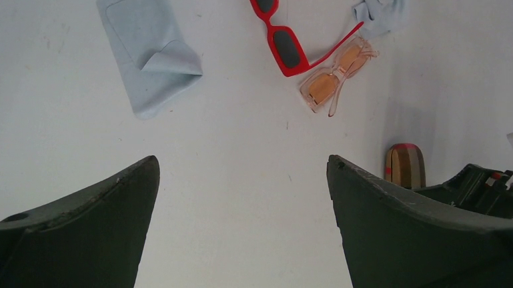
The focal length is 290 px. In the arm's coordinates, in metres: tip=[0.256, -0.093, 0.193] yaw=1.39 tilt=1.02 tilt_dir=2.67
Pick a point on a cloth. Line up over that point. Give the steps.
Cloth: pixel (158, 61)
Where the gripper would land: (171, 156)
Gap right in the image ≈ -0.019 m
Gap up in the image ≈ 0.101 m
Image right, in the arm's axes = (cos(yaw), sin(yaw)) = (cos(1.39), sin(1.39)) = (0.180, 0.984)
Image up, in the arm's axes = (-sin(yaw), cos(yaw)) = (-0.984, 0.180)
Move = gap right · image right + gap up · image up = -0.019 · (0.180, 0.984) + 0.101 · (-0.984, 0.180) = (-0.103, -0.001) m
Goal = tip + move = (0.256, -0.093) + (-0.103, -0.001) = (0.153, -0.094) m
Distance to move = √((-0.103)² + (-0.001)²) = 0.103 m
Lined up to begin with (within 0.02 m)? 0.103 ≥ 0.02, so no
